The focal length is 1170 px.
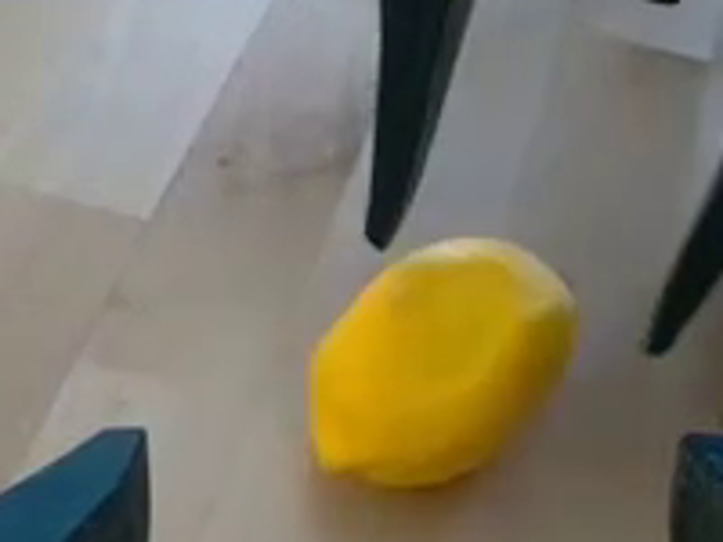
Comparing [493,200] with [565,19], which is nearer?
[493,200]

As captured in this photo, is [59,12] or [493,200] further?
[59,12]

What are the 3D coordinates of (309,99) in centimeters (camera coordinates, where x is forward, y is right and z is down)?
(35.5, -1.7, -5.2)

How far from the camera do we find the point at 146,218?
321 mm

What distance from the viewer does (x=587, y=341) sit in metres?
0.309

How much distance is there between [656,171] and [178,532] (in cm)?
17.6

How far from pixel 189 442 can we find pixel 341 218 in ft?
0.266

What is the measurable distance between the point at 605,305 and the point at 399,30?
11.4cm

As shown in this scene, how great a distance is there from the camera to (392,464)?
0.255m

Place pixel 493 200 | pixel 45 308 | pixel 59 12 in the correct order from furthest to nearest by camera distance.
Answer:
pixel 59 12
pixel 493 200
pixel 45 308

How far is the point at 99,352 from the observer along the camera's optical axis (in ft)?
0.964

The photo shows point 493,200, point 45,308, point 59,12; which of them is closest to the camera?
point 45,308

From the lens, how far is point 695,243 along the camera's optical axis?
22.6cm

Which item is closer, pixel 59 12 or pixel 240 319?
pixel 240 319

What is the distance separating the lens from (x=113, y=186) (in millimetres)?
327

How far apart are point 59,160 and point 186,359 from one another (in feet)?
0.255

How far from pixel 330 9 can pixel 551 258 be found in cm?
11.6

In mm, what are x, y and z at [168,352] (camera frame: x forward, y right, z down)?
(296, -50, 21)

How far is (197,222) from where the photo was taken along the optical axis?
1.055 feet

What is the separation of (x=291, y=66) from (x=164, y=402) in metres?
0.125

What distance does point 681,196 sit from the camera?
343 millimetres

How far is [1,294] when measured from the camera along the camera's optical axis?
0.988 feet

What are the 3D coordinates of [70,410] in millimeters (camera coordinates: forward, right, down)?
(283, -72, 34)
